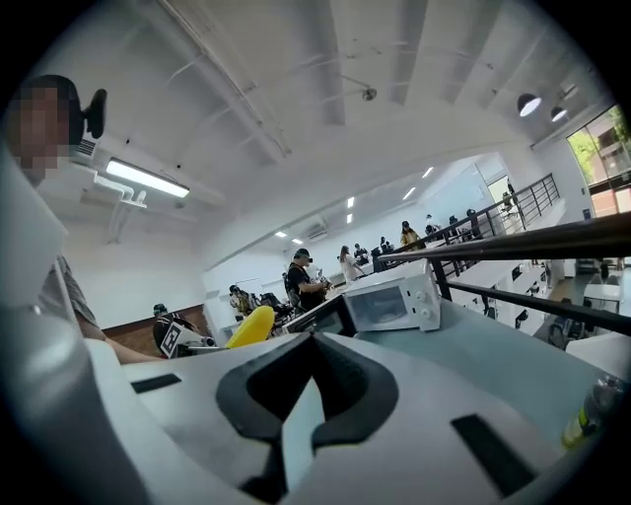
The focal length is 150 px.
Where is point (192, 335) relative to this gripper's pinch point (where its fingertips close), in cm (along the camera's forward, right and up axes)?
(11.0, -22.6, -10.0)

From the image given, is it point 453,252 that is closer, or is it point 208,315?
point 453,252

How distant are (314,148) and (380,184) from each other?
134.5 centimetres

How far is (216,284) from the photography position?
119.59 inches

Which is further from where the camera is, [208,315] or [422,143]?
[208,315]

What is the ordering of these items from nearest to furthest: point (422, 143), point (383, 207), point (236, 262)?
1. point (422, 143)
2. point (236, 262)
3. point (383, 207)

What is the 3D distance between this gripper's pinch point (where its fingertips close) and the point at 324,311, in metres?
0.601

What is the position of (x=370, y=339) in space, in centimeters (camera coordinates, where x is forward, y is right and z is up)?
(63.6, 26.5, -40.3)

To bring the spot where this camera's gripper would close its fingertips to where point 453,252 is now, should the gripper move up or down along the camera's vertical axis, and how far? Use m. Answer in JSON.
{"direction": "up", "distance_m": 0.071}

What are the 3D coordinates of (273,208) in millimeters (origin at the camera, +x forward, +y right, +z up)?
(2483, -721, 823)

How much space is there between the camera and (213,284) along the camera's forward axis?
297.3cm

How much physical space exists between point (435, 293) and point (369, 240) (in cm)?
512.9

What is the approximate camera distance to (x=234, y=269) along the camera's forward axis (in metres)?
3.739

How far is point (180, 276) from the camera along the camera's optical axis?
92.53 inches

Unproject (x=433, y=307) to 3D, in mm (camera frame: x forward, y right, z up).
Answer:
(452, 439, -191)

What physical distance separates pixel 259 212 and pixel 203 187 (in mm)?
1105

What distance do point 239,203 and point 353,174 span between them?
85.54 inches

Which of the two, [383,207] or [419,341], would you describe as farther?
[383,207]

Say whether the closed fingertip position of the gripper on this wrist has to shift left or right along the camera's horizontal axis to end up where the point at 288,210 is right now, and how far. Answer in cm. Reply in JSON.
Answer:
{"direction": "left", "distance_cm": 44.0}

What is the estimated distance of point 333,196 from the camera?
229.3cm

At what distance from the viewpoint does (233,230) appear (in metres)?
2.651

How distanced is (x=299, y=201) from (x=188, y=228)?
8.558 feet

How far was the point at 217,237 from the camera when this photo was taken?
273.7 cm

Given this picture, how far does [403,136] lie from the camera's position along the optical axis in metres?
2.078

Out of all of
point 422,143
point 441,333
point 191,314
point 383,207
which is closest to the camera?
point 441,333

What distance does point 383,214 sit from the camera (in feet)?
17.141

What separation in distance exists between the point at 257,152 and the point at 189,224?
7.130 ft
